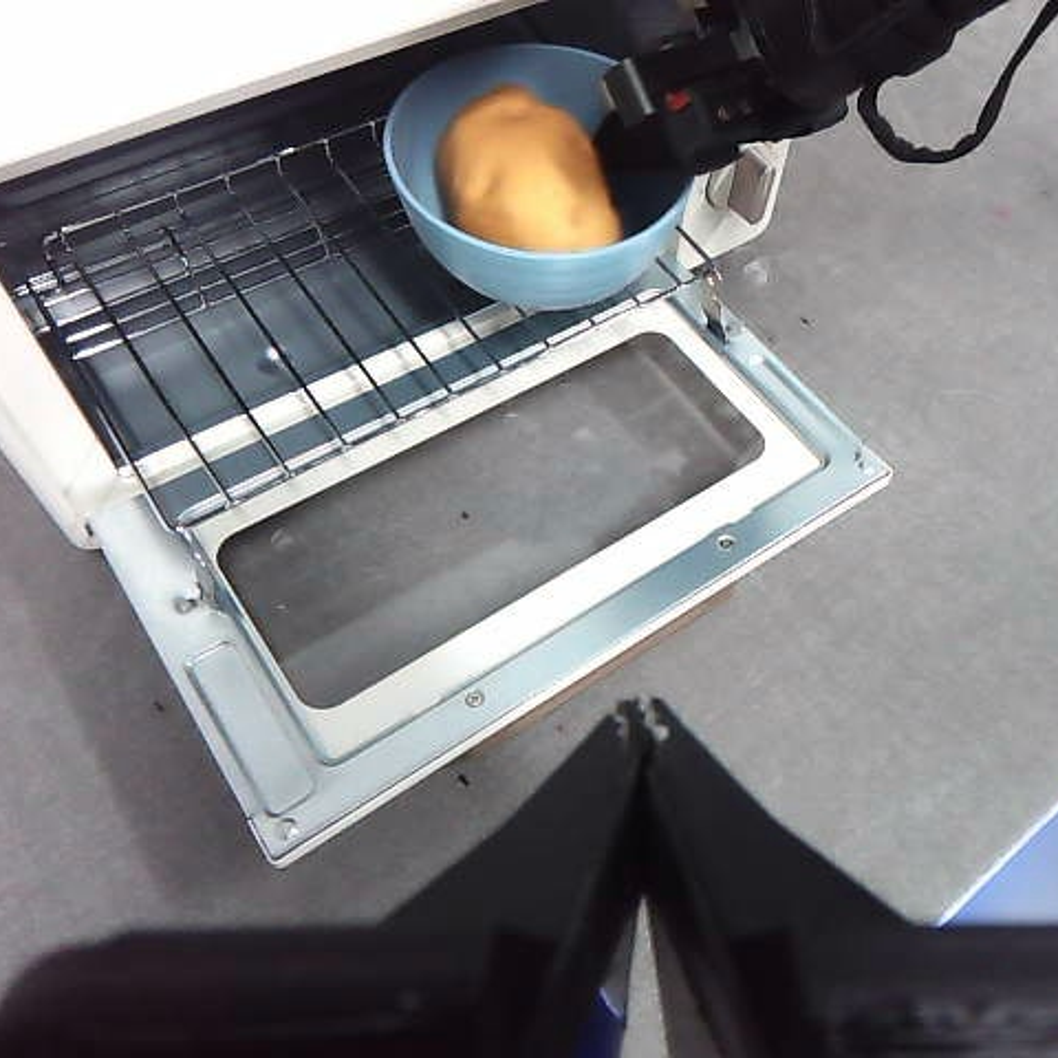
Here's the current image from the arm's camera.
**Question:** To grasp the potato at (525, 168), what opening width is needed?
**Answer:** 64mm.

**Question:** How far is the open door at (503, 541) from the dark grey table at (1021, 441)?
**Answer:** 264mm.

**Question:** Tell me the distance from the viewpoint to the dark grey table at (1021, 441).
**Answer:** 506mm.

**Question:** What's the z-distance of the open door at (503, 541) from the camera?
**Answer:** 452mm.

